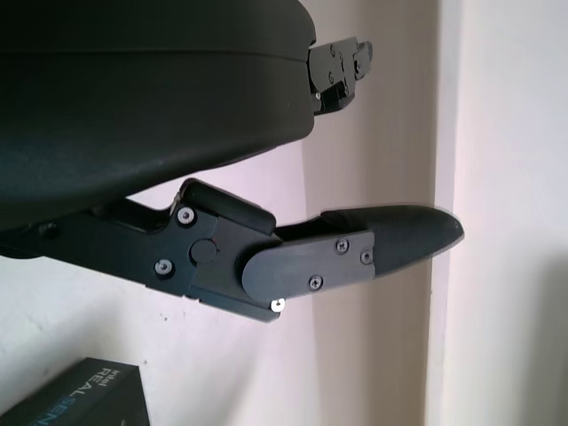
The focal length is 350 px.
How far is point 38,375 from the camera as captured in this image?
183mm

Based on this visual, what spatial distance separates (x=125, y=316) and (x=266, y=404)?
0.388m

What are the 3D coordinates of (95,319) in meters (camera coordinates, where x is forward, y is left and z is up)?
(0.219, 0.119, -0.069)

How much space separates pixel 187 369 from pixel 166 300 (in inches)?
3.22

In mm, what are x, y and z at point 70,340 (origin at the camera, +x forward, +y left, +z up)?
(202, 125, -76)

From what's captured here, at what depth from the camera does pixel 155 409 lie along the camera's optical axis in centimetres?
28.1

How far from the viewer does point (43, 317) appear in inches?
7.29

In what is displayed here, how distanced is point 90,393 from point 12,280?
70 mm

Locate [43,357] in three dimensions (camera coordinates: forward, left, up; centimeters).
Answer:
(18.5, 12.9, -7.9)

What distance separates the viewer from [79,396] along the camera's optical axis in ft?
0.579

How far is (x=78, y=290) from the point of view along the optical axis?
0.678 ft

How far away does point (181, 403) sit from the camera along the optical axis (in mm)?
317

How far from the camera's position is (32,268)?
17.9cm

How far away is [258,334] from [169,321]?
23.2 centimetres

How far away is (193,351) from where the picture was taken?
339mm

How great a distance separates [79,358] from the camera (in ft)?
0.683

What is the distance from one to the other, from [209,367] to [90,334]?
0.182 m
